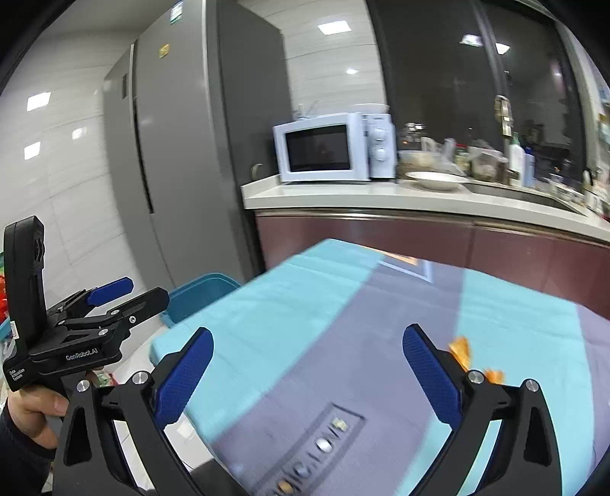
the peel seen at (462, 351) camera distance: 8 inches
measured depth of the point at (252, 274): 36 inches
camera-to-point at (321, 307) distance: 13 inches
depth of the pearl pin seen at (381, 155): Can't see any pearl pin
